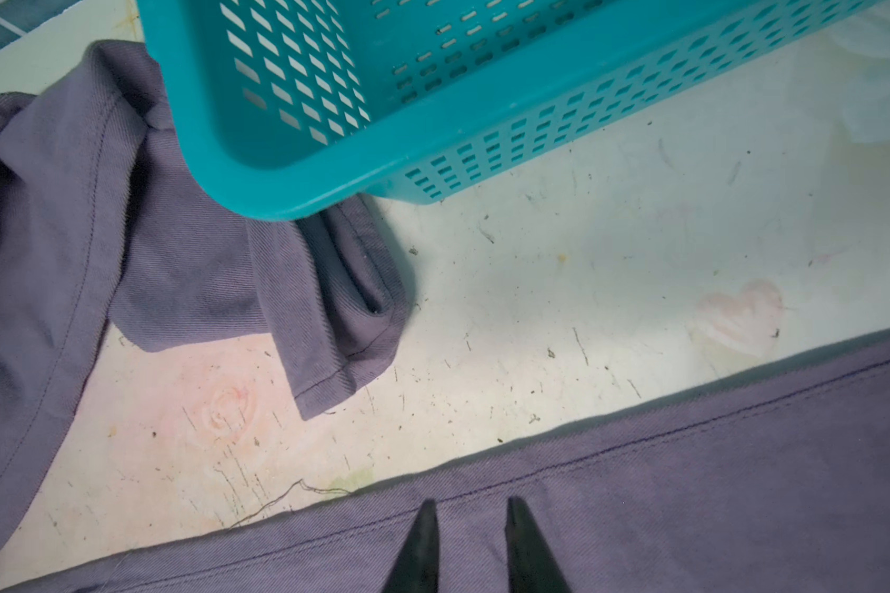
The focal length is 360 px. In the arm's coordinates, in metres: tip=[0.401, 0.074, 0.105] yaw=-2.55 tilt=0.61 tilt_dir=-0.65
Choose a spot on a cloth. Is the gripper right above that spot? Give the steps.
Cloth: pixel (89, 229)
Where the gripper would land: (501, 434)
Offset right in the picture ≈ -0.264 m
Offset up in the picture ≈ 0.114 m
Picture right, in the arm's axes = (cos(yaw), sin(yaw)) = (cos(-2.55), sin(-2.55)) = (-0.830, -0.558)
Picture up, in the arm's axes = (-sin(yaw), cos(yaw)) = (0.558, -0.830)
Move = offset right × picture right + offset up × picture up = -0.264 × (-0.830, -0.558) + 0.114 × (0.558, -0.830) = (0.283, 0.053) m
New position = tip + move = (0.401, 0.074) + (0.283, 0.053) = (0.684, 0.127) m
Length of the move = √(0.283² + 0.053²) = 0.288 m
Lined up (within 0.02 m)? 0.288 ≥ 0.02, so no
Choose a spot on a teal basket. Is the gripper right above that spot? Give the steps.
Teal basket: pixel (339, 89)
Where the gripper would land: (501, 434)
Offset right in the picture ≈ -0.072 m
Offset up in the picture ≈ 0.157 m
Picture right, in the arm's axes = (cos(yaw), sin(yaw)) = (cos(-2.55), sin(-2.55)) = (-0.830, -0.558)
Picture up, in the arm's axes = (-sin(yaw), cos(yaw)) = (0.558, -0.830)
Move = offset right × picture right + offset up × picture up = -0.072 × (-0.830, -0.558) + 0.157 × (0.558, -0.830) = (0.147, -0.090) m
New position = tip + move = (0.401, 0.074) + (0.147, -0.090) = (0.548, -0.016) m
Length of the move = √(0.147² + (-0.090)²) = 0.172 m
Lined up (within 0.02 m)? 0.172 ≥ 0.02, so no
